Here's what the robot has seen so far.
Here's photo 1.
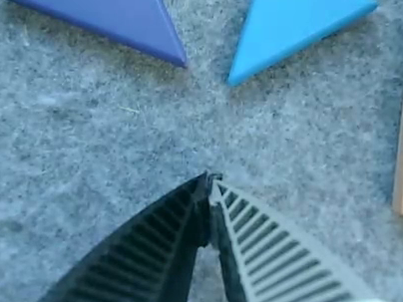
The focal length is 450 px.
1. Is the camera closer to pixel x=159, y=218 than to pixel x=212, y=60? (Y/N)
Y.
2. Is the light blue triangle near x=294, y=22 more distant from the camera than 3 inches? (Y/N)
Y.
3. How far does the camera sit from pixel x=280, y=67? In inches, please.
~5.2 inches.
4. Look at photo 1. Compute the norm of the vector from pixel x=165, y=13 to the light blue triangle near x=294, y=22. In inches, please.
~1.4 inches.
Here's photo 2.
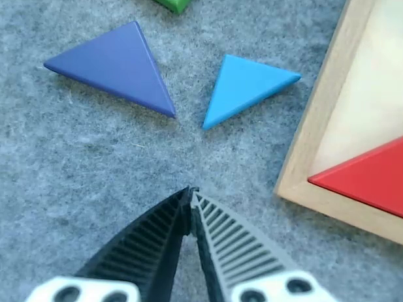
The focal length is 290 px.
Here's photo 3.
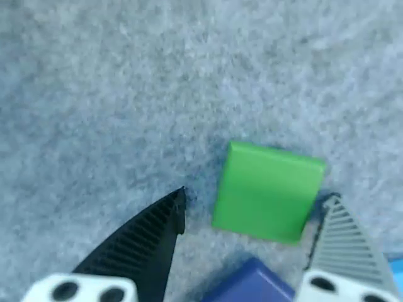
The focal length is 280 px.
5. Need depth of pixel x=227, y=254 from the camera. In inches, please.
~5.0 inches.
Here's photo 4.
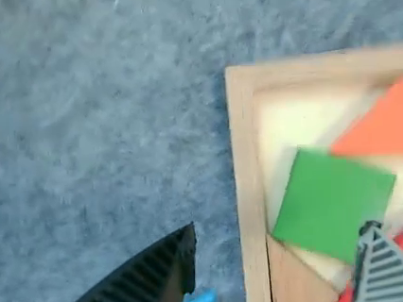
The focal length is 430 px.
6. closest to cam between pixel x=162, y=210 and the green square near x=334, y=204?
The green square near x=334, y=204.
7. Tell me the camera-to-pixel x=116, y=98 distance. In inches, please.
~7.1 inches.
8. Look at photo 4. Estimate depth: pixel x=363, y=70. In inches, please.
~6.0 inches.
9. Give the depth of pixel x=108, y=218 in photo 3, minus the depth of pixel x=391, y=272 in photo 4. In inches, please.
1.1 inches.
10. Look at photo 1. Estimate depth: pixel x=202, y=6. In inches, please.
~5.3 inches.
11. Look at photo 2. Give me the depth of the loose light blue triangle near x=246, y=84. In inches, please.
~4.9 inches.
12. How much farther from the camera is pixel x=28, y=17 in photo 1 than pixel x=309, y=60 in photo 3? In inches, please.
1.7 inches.
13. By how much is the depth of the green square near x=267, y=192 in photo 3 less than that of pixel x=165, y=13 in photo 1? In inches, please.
0.9 inches.
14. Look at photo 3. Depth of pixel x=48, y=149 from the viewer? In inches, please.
~4.6 inches.
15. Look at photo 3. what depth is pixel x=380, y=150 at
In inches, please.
~4.2 inches.
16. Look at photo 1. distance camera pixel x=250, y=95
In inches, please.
~5.2 inches.
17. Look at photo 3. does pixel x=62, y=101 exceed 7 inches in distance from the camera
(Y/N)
N.
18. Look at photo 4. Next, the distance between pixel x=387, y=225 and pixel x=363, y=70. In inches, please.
~2.3 inches.
